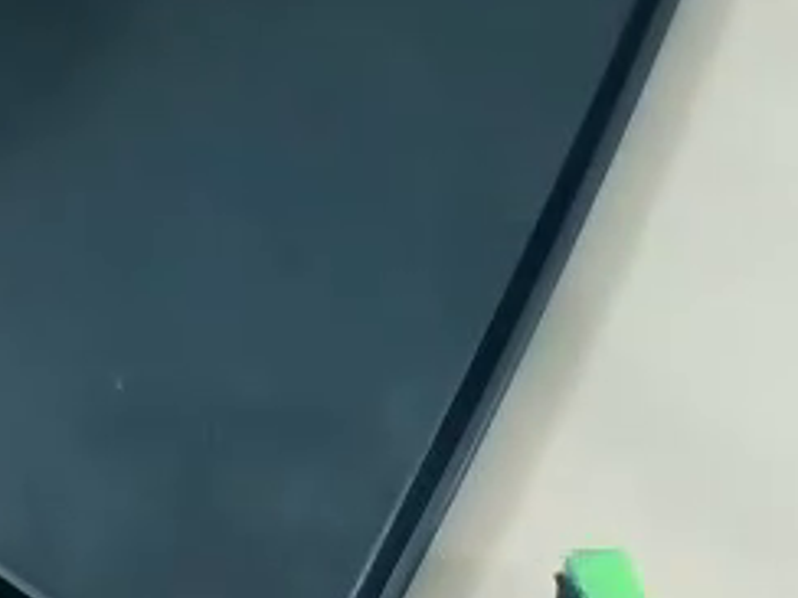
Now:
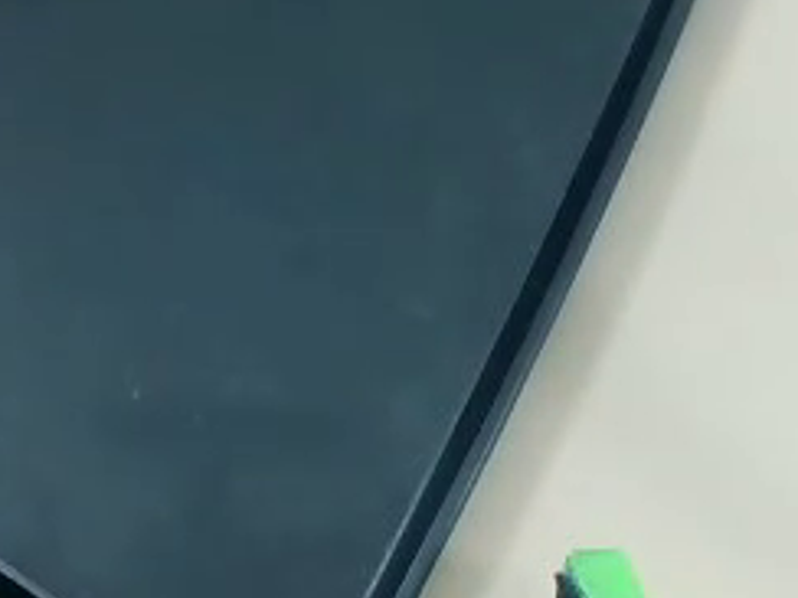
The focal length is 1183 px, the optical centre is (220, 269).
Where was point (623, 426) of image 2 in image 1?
[610, 422]
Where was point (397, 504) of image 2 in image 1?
[385, 501]
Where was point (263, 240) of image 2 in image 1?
[251, 237]
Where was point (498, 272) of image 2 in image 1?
[486, 269]
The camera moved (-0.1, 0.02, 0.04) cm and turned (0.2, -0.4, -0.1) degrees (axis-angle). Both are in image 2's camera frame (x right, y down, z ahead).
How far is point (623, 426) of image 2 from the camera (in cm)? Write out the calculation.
Match in image 1: (610, 422)
Lens distortion: too large to triangulate
Depth by eye ≈ 29.5 cm
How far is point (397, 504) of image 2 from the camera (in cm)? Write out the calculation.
Match in image 1: (385, 501)
Lens distortion: small
Without the rotation = (385, 501) rotated by (-0.2, 0.4, 0.1) degrees = (393, 506)
Shift in x = 393 - 397 = -4 px, too small to triangulate
Depth by eye ≈ 31.1 cm
